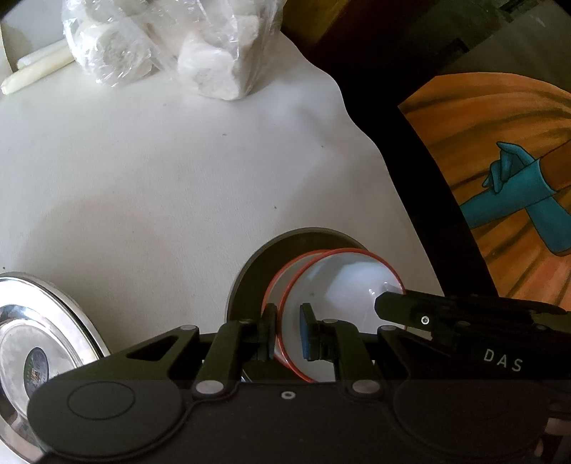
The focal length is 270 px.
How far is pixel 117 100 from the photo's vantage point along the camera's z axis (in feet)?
0.61

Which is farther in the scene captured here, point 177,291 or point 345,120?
point 345,120

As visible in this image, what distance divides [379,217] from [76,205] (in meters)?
0.29

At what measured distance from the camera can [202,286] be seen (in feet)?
0.63

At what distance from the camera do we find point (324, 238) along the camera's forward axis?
173mm

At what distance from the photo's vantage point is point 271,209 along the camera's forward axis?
226mm

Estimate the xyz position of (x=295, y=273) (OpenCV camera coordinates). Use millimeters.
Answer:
(4, 16, 151)

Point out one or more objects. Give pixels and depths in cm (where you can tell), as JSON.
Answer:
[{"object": "white counter", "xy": [160, 161], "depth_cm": 19.6}, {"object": "dark grey plate", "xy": [249, 272], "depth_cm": 15.2}, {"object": "steel plate", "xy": [39, 343]}]

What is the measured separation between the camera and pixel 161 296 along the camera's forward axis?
179 millimetres

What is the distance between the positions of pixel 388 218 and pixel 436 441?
261 mm

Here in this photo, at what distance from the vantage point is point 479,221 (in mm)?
460

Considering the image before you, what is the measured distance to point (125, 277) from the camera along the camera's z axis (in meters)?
0.17

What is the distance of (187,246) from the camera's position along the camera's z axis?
0.19 meters

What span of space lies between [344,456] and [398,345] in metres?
0.05

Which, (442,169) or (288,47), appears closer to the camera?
(288,47)

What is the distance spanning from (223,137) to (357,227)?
0.15 metres

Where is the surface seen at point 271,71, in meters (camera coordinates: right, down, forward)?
(-0.019, -0.197, 0.254)

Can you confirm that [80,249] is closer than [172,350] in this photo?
No
